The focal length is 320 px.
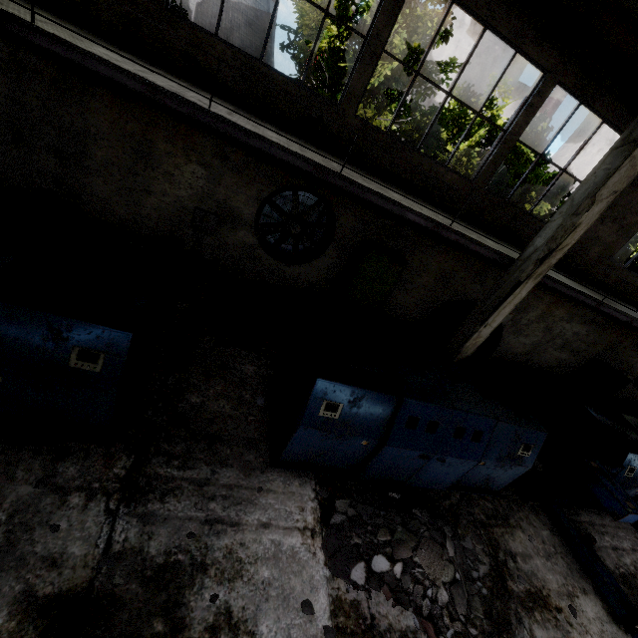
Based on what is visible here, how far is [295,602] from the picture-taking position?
3955 millimetres

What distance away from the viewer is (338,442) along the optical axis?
5.17 meters

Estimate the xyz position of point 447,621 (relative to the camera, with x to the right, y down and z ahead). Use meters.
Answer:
(1.79, 4.24, 4.47)

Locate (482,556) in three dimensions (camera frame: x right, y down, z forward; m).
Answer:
(2.88, 4.17, 5.60)

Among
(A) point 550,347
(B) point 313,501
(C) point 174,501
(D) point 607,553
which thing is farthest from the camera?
(A) point 550,347

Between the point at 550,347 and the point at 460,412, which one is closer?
the point at 460,412

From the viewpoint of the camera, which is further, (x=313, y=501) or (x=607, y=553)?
(x=607, y=553)

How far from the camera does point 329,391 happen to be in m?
4.80

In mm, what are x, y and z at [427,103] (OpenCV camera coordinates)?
(22251, -44399, 65625)

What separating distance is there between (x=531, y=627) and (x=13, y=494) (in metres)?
7.49

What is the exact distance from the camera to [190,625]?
3412mm

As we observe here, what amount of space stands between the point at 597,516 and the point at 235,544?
8989 mm

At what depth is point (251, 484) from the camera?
485 cm

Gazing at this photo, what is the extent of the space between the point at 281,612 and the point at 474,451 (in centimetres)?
398

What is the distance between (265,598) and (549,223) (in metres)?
8.13

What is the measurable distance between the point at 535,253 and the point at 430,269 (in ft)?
11.4

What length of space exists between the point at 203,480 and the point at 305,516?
5.29 feet

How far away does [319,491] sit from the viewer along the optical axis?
5219 mm

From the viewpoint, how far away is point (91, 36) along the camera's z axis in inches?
225

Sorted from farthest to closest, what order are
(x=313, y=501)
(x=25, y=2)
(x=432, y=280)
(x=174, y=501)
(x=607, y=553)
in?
(x=432, y=280) → (x=607, y=553) → (x=25, y=2) → (x=313, y=501) → (x=174, y=501)

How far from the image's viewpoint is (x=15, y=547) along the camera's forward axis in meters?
3.31

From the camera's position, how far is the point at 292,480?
5.18 m
